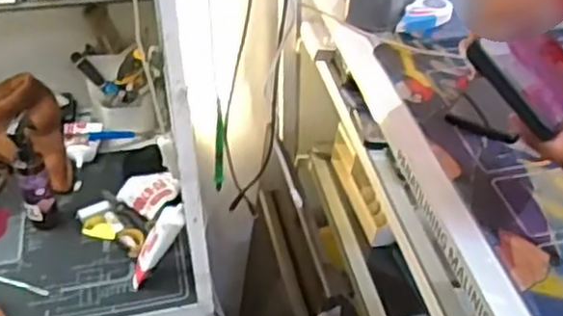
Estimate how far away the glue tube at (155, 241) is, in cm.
85.2
